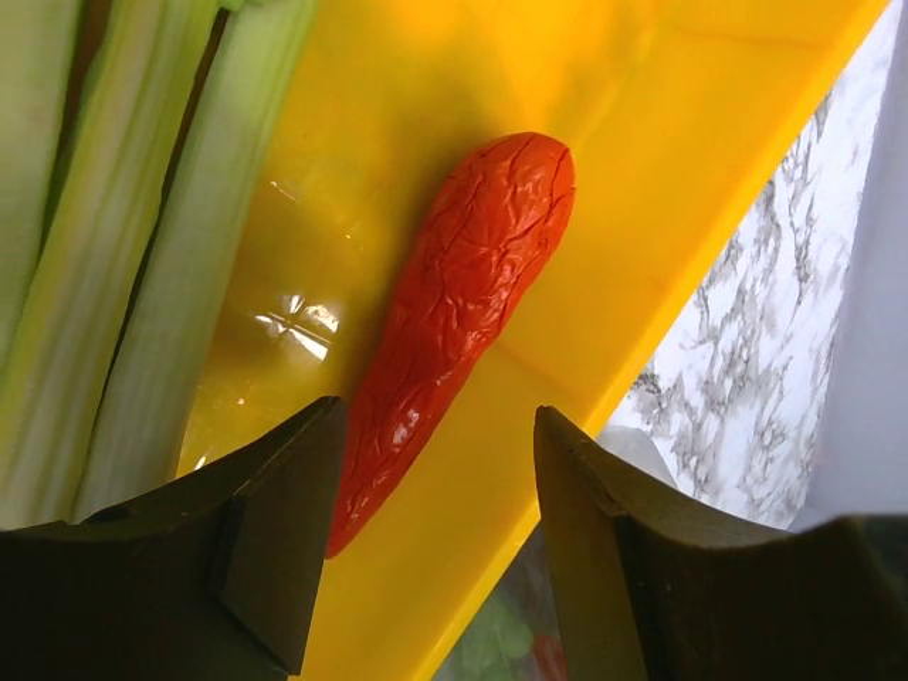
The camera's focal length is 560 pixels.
How far should I advance the hand so its fingertips are level with the red toy pepper at pixel (497, 223)? Answer in centimeters. Digits only. Answer: 3.5
What's the approach distance from the fingertips to the yellow tray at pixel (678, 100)? Answer in centimeters. Digits only. Answer: 9.1
Gripper needs to go left or right to reach the red toy pepper at pixel (497, 223)? Answer: right
